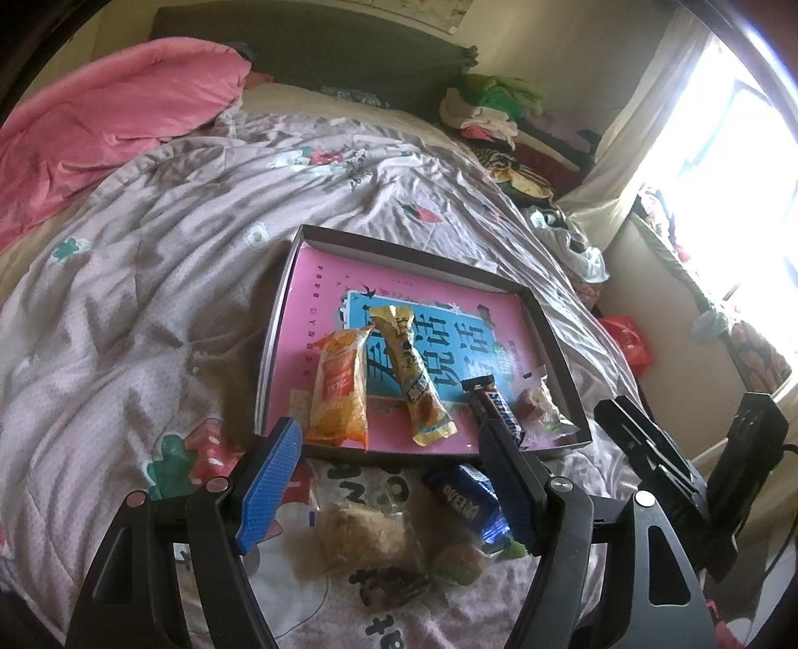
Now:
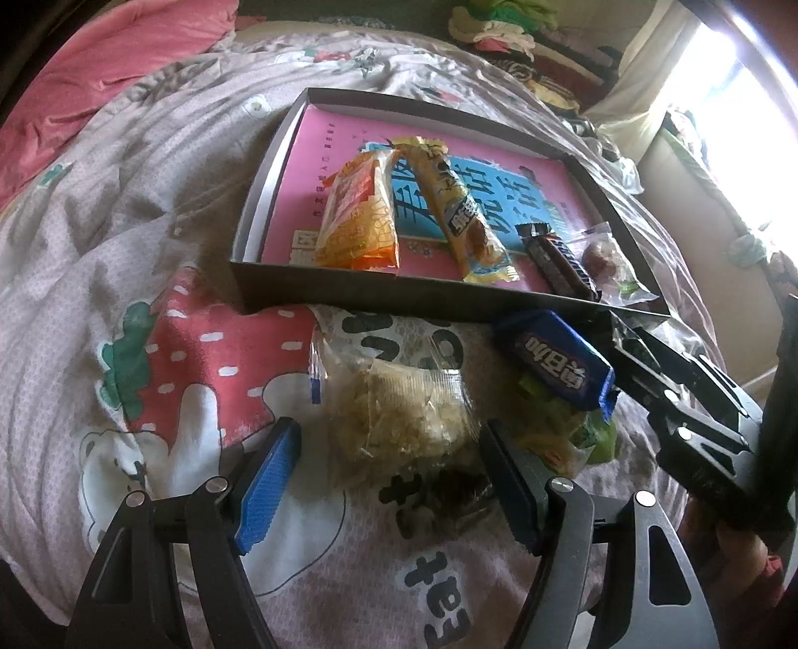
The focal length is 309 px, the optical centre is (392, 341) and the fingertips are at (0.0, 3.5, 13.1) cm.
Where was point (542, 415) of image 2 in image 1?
[461, 532]
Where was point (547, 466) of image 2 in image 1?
[462, 565]
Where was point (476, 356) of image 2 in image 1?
[417, 493]
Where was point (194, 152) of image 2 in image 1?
[204, 286]
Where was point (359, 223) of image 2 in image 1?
[342, 414]
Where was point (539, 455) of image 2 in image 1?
[457, 559]
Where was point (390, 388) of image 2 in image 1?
[358, 523]
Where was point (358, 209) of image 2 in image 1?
[341, 402]
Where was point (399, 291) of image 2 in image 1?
[366, 455]
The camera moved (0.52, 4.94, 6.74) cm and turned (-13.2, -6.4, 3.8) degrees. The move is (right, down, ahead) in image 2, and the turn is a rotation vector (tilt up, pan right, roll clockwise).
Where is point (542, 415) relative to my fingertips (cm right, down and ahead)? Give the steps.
Match in image 1: (461, 532)
Lens distortion: noticeable, but triangulation still works here
With the camera's turn undone = (461, 532) rotated by (13.2, 6.4, -3.8) degrees = (499, 443)
Parallax in x = 499 − 542 = -43 px
Pixels from centre = 499 − 392 = 107 px
Depth = (focal length × move right − pixels from centre × move ahead) ÷ parallax = (309 × 0.52 − 107 × 6.74) ÷ (-43) = (160.68 − 721.18) ÷ (-43) = -560.5 ÷ (-43) = 13.0 cm
Right of the camera ≈ 7.1 cm
Down from the camera ≈ 3.5 cm
Offset = (right, down, depth) − fingertips = (7.1, 3.5, 13.0) − (0.0, 3.5, 13.1) = (7.1, 0.0, -0.1) cm
Would the fingertips close on that exact spot? no
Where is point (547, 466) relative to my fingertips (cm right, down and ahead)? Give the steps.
Match in image 1: (462, 565)
Lens distortion: noticeable, but triangulation still works here
With the camera's turn undone = (462, 565) rotated by (13.2, 6.4, -3.8) degrees = (500, 470)
Parallax in x = 500 − 547 = -47 px
Pixels from centre = 500 − 392 = 108 px
Depth = (focal length × move right − pixels from centre × move ahead) ÷ parallax = (309 × 0.52 − 108 × 6.74) ÷ (-47) = (160.68 − 727.92) ÷ (-47) = -567.24 ÷ (-47) = 12.1 cm
Right of the camera ≈ 7.2 cm
Down from the camera ≈ 5.8 cm
Offset = (right, down, depth) − fingertips = (7.2, 5.8, 12.1) − (0.0, 3.5, 13.1) = (7.2, 2.3, -1.0) cm
Would the fingertips close on that exact spot? no
